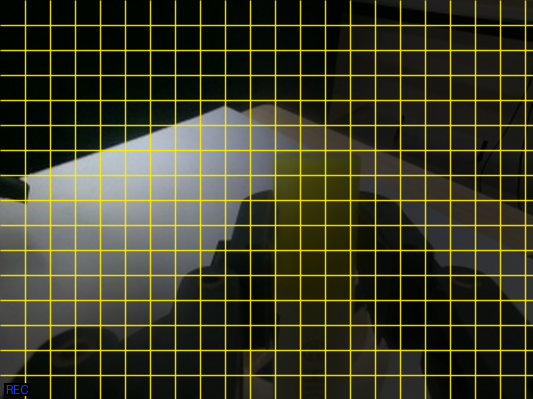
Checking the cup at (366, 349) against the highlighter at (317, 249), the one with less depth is the highlighter.
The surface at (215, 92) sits 41.2 inches from the camera.
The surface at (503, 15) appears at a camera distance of 37.2 inches.
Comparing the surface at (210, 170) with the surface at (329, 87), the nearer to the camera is the surface at (210, 170).
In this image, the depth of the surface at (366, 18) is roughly 58.0 inches.
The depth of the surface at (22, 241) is 16.0 inches.
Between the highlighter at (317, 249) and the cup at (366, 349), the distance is 4.5 inches.
